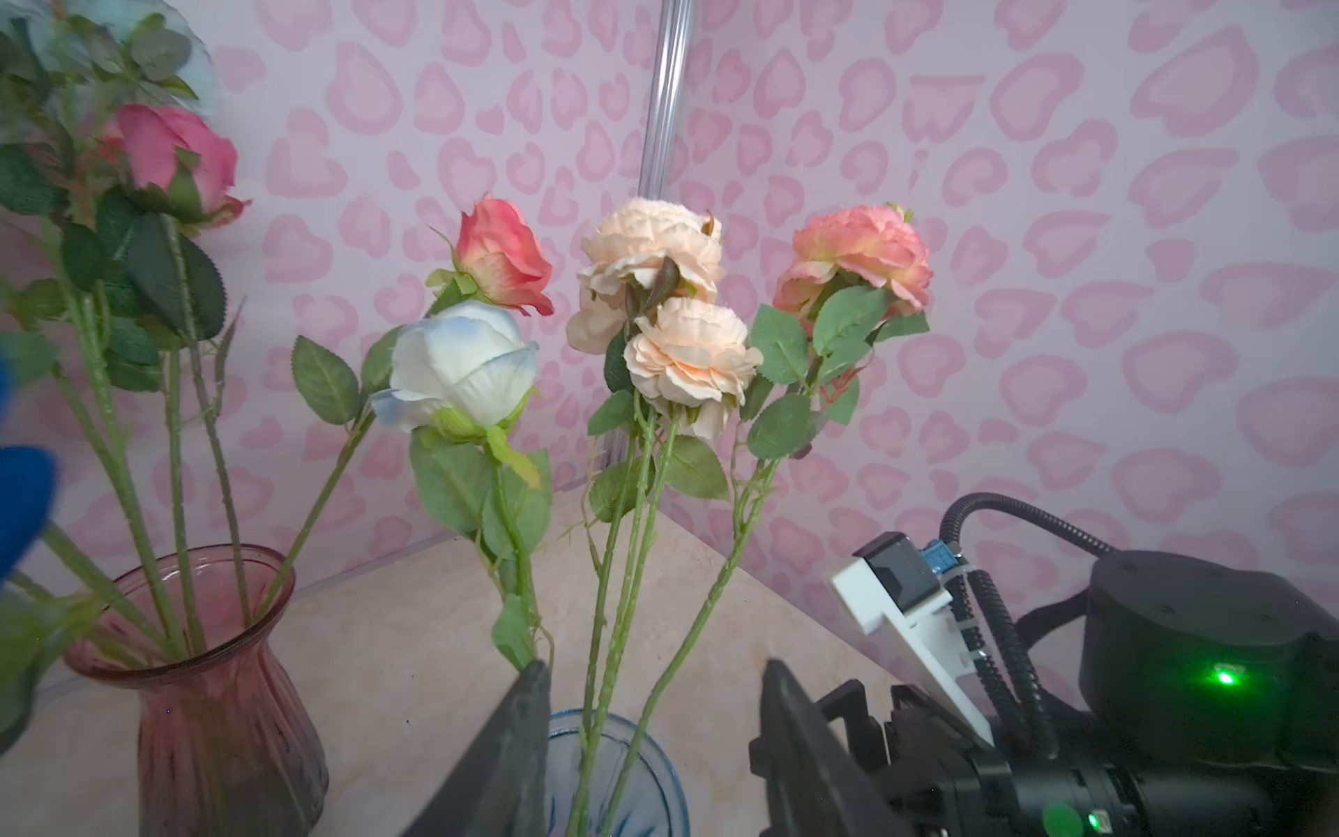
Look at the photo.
Q1. If the wrist rolled 180 degrees so the camera is upside down, would the vase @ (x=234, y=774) show up to the left or right of the pink rosebud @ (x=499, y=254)?
A1. Right.

Q2. Placing cropped thumbnails of the vase and the pink rosebud side by side in their original left-to-right order, which would be at the left end, the pink rosebud or the vase?
A2. The vase.

Q3. Sorting the vase and the pink rosebud by pixel row counted from the top, largest first, which ends up first in the list: the pink rosebud or the vase?
A3. The vase.

